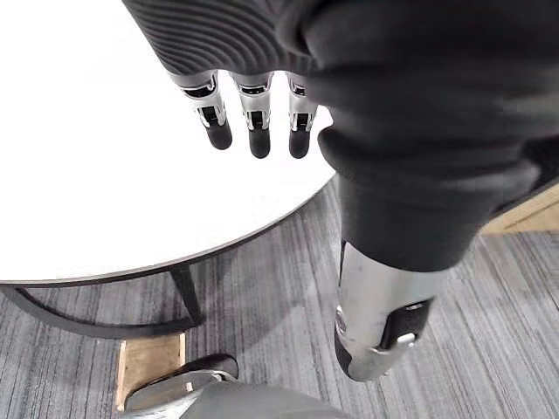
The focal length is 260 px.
Question: The spot at (354, 200) — depth, in cm? A rough figure will do. Spell it out.
Answer: eight centimetres

Question: Estimate the camera's range to the spot at (165, 306). In cm, please. A rough figure will do. Spell it out.
Answer: fifty-seven centimetres

Question: Depth ordering question: the spot at (291, 231) in front of the spot at (266, 94) relative to the camera?
Answer: nope

Question: Tell me how far into the scene the spot at (349, 340) sits, measured from the camera. In cm, please. A rough figure will do. Spell it out.
Answer: thirteen centimetres

Question: I'd like to know the distance between the spot at (266, 94) and the spot at (342, 184). In cm, please. A rough figure will do. Spell it out.
Answer: nine centimetres

Question: how far away is the spot at (444, 337) from the camera in this shot
In cm, please. A rough figure will do. Spell it out.
Answer: sixty-five centimetres

